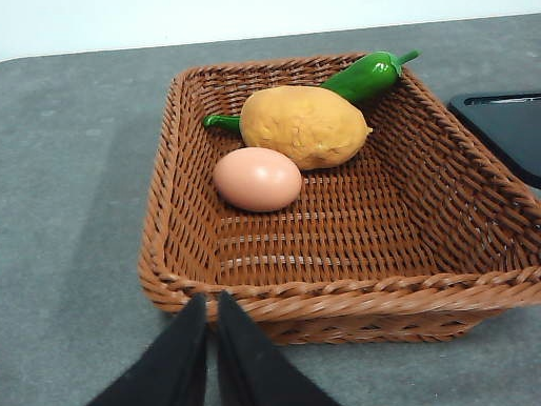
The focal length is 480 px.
Q: If you ran np.flipud on the photo, which side would the wicker basket at pixel column 406, row 243 appear on, left or right?
A: right
Q: If this photo were flipped top-to-bottom, would the pink egg at pixel column 259, row 180 be to the right or left of the green pepper at pixel column 374, row 73?
A: left
Q: Poking the pink egg at pixel column 259, row 180 so it drifts toward the green pepper at pixel column 374, row 73: right or left side, as the camera sees it?
A: left
Q: To move the wicker basket at pixel column 406, row 243 to the centre of the picture, should it be slid left or right?
A: left
